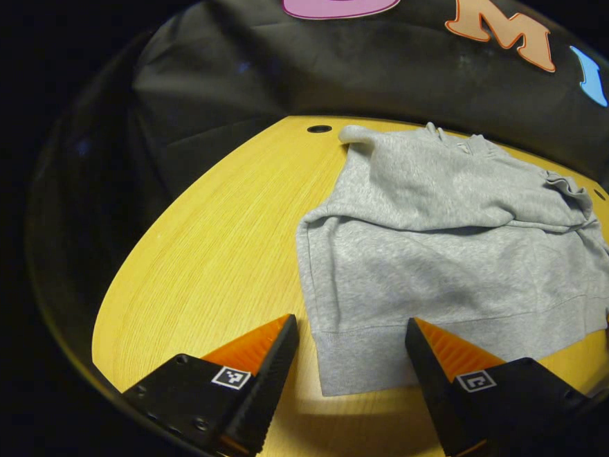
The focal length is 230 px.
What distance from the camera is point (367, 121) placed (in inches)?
18.23

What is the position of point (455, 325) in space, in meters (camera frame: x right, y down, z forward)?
(0.098, 0.075, 0.110)

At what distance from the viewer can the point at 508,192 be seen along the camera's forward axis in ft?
0.555

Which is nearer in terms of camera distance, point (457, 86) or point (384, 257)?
point (384, 257)

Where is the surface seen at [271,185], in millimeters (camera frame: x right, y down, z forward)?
(-44, -62, 283)

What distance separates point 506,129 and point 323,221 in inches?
21.96

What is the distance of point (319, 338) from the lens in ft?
0.412

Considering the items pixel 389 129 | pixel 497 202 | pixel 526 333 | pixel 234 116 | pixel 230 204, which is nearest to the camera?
pixel 526 333

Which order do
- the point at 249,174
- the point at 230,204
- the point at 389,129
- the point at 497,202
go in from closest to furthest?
the point at 497,202 → the point at 230,204 → the point at 249,174 → the point at 389,129

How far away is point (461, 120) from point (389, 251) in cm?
49.1

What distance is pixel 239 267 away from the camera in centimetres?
19.1

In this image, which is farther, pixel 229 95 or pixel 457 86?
pixel 229 95

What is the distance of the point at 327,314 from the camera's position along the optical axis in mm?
136

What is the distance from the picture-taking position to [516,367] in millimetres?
39

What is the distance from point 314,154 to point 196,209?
0.205 metres

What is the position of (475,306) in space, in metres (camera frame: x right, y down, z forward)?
(0.117, 0.064, 0.113)

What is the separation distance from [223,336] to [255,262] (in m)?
0.079

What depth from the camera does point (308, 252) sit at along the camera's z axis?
17.6 cm

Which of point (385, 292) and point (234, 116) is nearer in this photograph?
point (385, 292)

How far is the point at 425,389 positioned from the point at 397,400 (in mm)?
37

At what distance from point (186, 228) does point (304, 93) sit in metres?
0.458

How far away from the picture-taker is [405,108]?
42.4 cm

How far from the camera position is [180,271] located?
19.8 cm
